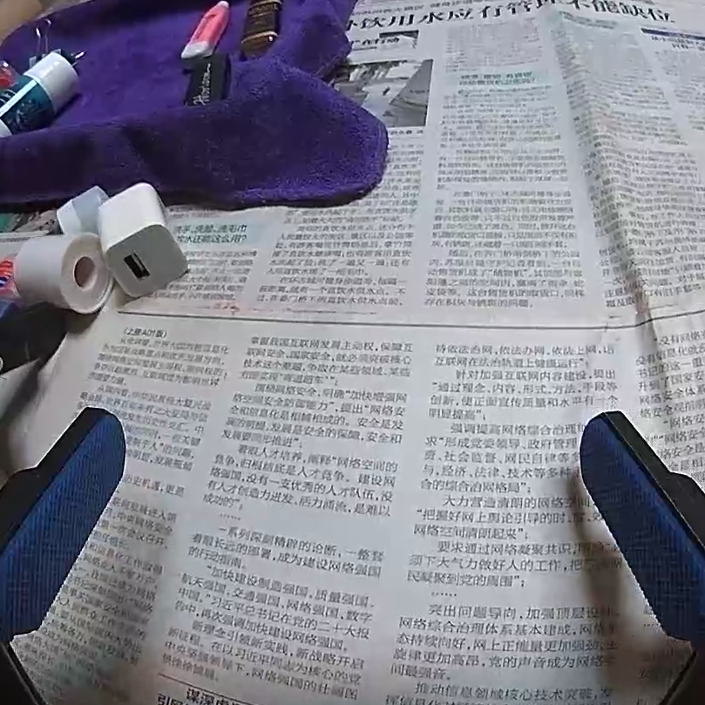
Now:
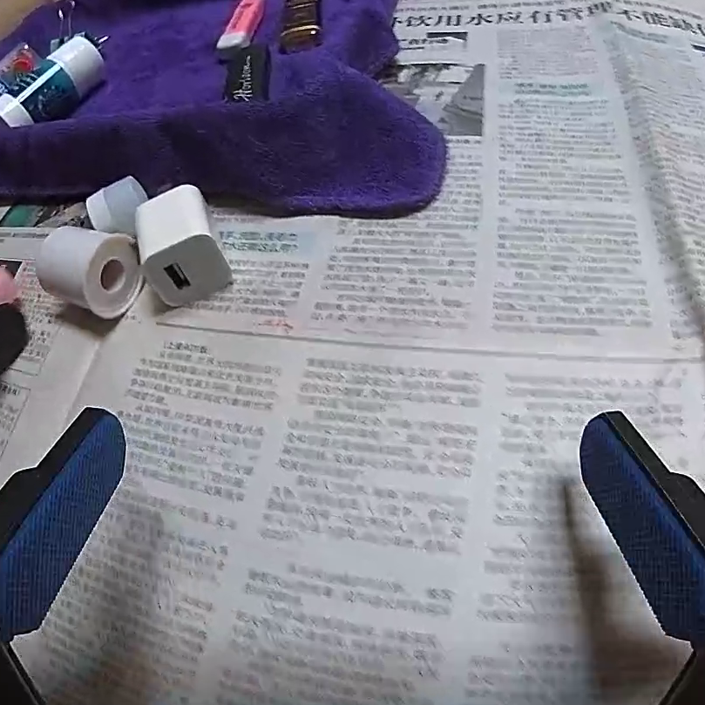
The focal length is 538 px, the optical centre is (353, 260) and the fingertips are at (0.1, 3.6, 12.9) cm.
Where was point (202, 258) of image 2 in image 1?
[158, 250]
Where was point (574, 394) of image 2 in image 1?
[504, 362]
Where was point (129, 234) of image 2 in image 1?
[94, 232]
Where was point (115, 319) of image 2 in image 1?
[91, 314]
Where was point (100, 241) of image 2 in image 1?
[70, 241]
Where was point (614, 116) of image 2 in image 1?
[556, 100]
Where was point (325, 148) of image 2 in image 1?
[271, 145]
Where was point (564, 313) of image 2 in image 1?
[496, 286]
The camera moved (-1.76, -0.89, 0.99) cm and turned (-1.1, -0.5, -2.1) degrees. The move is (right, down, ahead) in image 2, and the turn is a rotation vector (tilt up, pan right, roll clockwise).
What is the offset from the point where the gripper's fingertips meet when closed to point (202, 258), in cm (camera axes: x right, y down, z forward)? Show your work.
In image 1: (158, 250)
Lens distortion: too large to triangulate
Depth ≈ 16.6 cm
Right of the camera = (x - centre x) · depth / focal length = (202 - 353) · 16.6 / 538 = -4.7 cm
Down from the camera = (y - centre y) · depth / focal length = (258 - 260) · 16.6 / 538 = -0.1 cm
From the fingertips = (right, down, depth) - fingertips = (-4.7, -0.1, 16.6) - (0.1, 3.6, 12.9) = (-4.8, -3.7, 3.7) cm
Is that point where the fingertips would close? no
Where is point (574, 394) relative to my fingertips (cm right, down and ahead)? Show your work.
In image 1: (504, 362)
Lens distortion: too large to triangulate
Depth ≈ 13.1 cm
Right of the camera ≈ 5.9 cm
Down from the camera ≈ 3.5 cm
From the fingertips = (right, down, depth) - fingertips = (5.9, 3.5, 13.1) - (0.1, 3.6, 12.9) = (5.8, -0.1, 0.2) cm
Is that point where the fingertips would close? no
